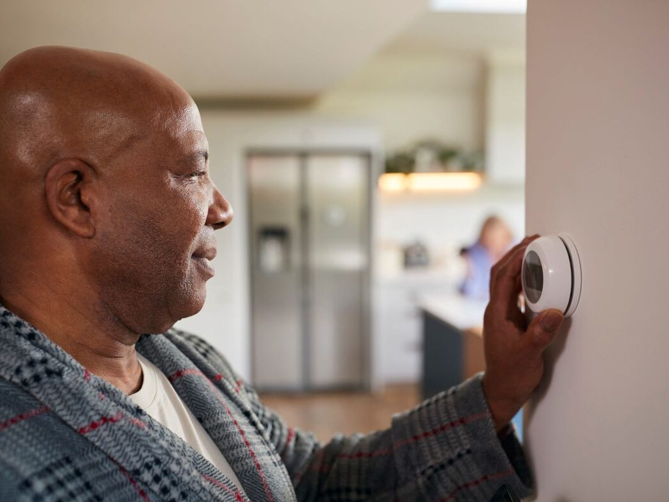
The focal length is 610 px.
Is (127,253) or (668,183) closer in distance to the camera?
(668,183)

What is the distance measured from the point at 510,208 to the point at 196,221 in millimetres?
4921

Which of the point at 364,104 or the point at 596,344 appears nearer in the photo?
the point at 596,344

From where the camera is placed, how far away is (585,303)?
75 centimetres

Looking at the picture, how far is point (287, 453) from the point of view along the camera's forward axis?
106cm

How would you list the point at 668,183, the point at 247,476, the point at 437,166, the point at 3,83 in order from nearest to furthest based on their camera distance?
the point at 668,183 < the point at 3,83 < the point at 247,476 < the point at 437,166

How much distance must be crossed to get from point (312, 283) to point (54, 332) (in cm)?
356

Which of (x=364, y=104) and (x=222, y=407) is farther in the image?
(x=364, y=104)

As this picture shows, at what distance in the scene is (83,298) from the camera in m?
0.76

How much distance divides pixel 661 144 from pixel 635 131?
0.05 meters

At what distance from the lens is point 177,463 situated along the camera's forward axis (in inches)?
27.5

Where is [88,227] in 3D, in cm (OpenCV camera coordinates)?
(-30, -3, 73)

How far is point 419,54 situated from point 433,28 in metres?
0.74

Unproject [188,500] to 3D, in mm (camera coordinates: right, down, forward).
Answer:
(-168, 286, 694)

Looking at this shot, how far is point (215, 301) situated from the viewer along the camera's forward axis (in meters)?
4.04

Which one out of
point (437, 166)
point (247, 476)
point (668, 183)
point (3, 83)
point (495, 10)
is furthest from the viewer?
point (437, 166)

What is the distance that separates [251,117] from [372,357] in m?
1.89

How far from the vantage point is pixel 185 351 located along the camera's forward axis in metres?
1.01

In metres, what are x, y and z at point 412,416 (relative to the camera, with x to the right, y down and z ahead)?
(0.13, 0.27, 1.00)

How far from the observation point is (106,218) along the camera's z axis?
0.74 meters

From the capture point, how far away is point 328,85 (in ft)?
12.1

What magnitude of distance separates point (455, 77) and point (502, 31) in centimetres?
77

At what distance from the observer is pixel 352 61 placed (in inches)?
116
